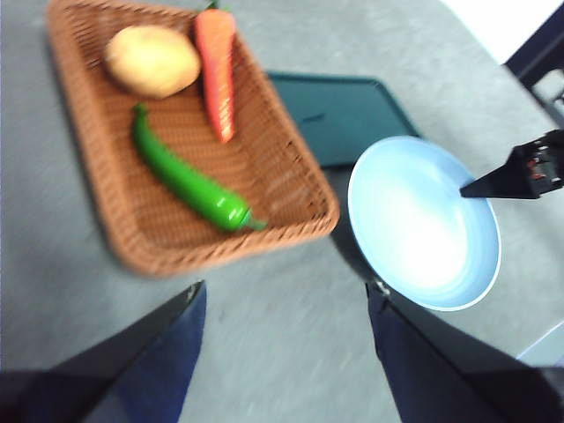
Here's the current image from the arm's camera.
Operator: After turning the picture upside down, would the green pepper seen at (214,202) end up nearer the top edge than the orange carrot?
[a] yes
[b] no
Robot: [a]
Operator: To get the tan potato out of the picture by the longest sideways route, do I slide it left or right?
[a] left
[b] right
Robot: [b]
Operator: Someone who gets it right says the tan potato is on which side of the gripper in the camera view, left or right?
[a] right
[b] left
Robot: [b]
